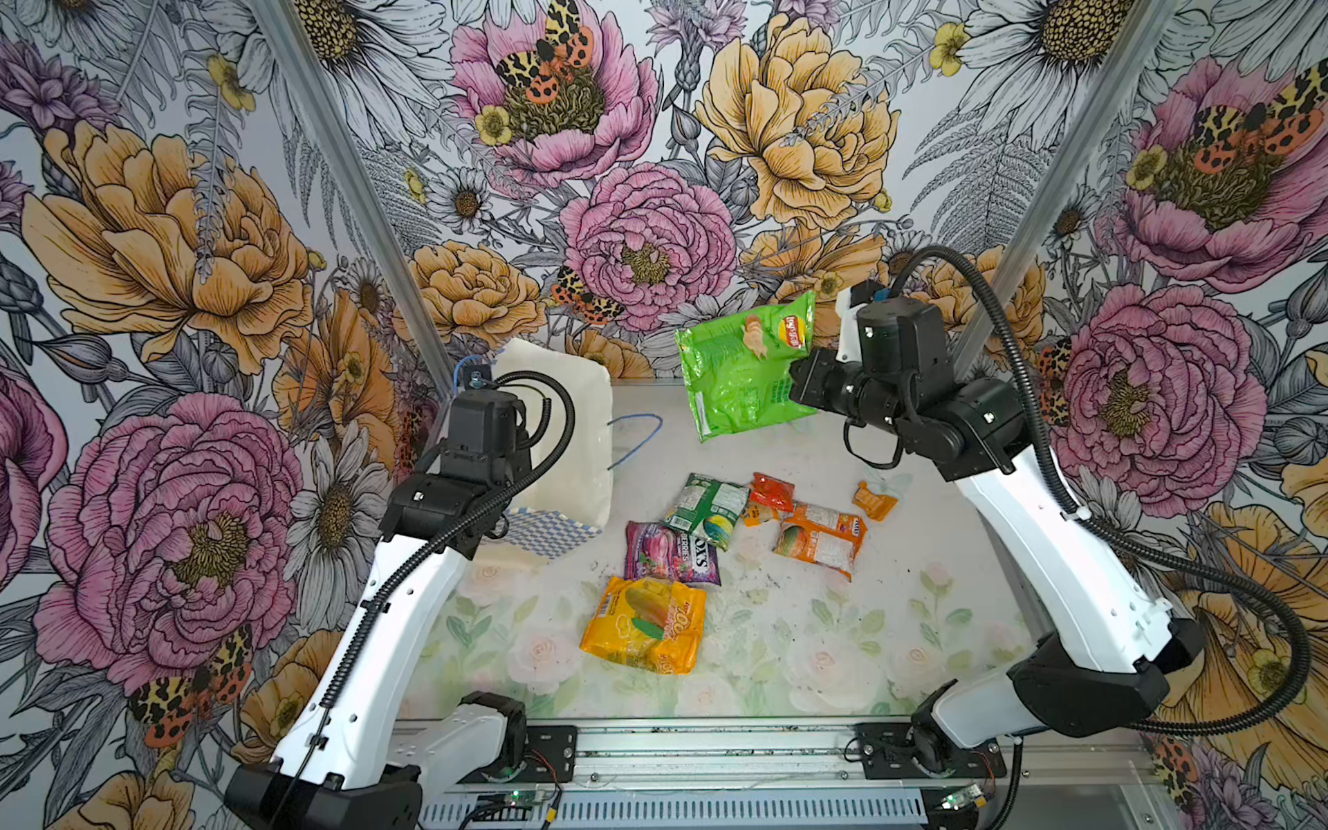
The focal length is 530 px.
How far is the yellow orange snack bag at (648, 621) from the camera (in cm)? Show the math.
Real span ~ 17.5 cm
Opposite edges: (595, 608), (701, 634)
Span in pixels = sqrt((701 - 595)**2 + (634 - 608)**2) = 109 px
Depth = focal length * real span / span in pixels = 530 * 17.5 / 109 = 85.1 cm
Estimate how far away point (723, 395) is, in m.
0.736
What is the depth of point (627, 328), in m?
1.152
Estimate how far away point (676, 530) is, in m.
0.945
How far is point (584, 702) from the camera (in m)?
0.797
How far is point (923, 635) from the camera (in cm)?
87.1
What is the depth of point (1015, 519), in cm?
42.8
